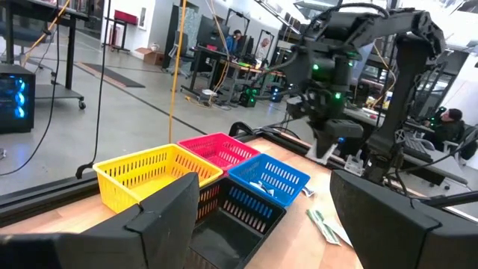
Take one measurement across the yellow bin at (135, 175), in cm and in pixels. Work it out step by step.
Actual span ≈ 15.4 cm
Edge pixels: (100, 190), (204, 160)
Span in the image = √((204 - 100)² + (190 - 160)²) = 108 px
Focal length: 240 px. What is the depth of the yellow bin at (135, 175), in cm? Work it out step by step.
Depth = focal length · actual span / span in the image = 240 · 15.4 / 108 = 34.2 cm
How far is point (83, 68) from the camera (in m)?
3.671
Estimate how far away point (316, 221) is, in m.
0.436
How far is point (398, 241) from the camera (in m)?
0.066
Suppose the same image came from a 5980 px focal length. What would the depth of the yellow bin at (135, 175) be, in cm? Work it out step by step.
Depth = focal length · actual span / span in the image = 5980 · 15.4 / 108 = 852.7 cm
